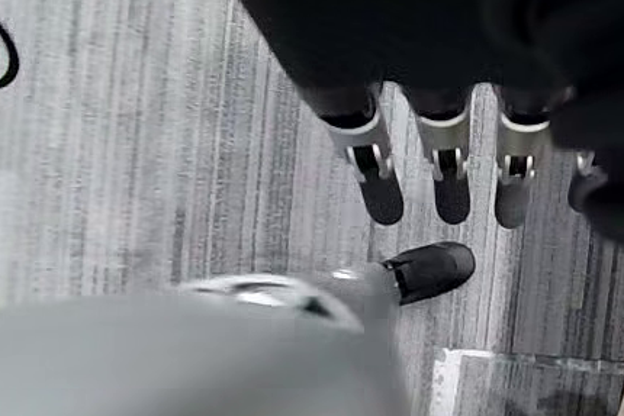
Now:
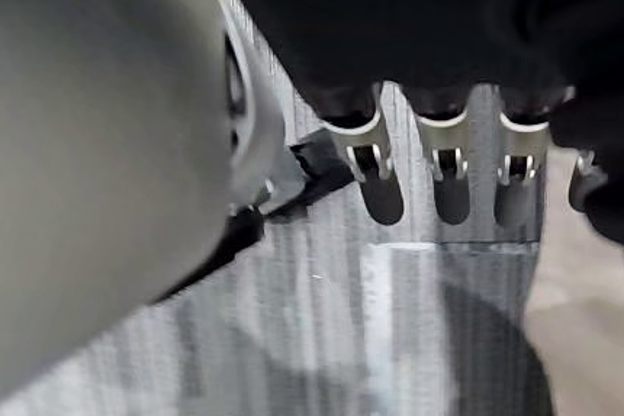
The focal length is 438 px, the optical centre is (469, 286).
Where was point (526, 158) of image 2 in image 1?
on the gripper
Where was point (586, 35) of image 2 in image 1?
on the gripper
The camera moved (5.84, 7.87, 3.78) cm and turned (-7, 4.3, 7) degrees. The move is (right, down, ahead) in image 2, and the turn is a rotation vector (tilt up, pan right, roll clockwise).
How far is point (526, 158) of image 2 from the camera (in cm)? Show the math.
Match in image 1: it moves with the camera, so can't triangulate
Depth by eye ≈ 14.8 cm
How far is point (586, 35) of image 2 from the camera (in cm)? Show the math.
Match in image 1: it moves with the camera, so can't triangulate
Depth by eye ≈ 5.7 cm
